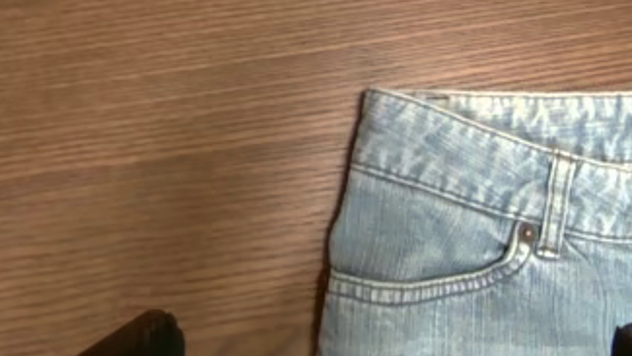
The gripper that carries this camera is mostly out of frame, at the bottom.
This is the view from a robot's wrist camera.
Tell me how far the end effector's fingertips are from the waistband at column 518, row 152.
243 millimetres.
